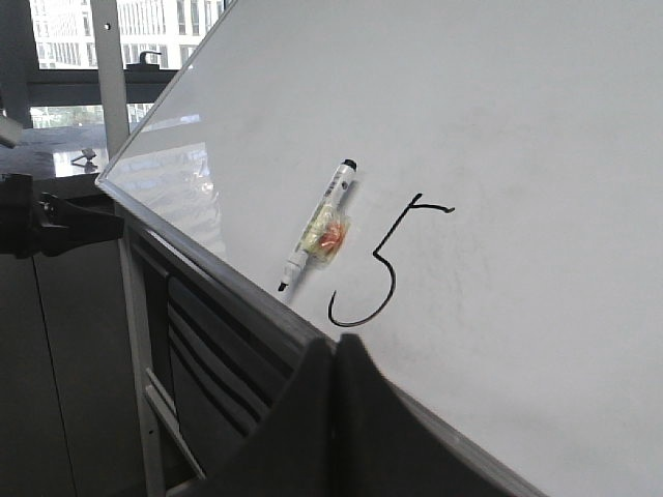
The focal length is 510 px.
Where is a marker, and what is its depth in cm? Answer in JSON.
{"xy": [344, 175], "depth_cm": 44.6}
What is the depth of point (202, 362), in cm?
64.0
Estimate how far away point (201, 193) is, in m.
0.63
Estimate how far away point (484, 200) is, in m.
0.37
